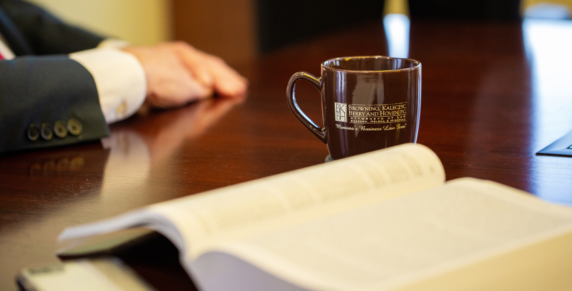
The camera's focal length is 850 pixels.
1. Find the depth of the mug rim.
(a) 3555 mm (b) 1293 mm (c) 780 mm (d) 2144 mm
(c) 780 mm
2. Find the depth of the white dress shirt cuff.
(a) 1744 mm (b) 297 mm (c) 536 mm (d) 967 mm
(d) 967 mm
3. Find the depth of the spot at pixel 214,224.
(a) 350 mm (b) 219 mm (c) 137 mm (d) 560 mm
(d) 560 mm
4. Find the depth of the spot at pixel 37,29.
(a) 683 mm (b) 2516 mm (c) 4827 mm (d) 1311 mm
(d) 1311 mm
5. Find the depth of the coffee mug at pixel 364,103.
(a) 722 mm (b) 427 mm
(a) 722 mm
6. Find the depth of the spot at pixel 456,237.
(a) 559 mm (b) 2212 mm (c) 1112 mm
(a) 559 mm
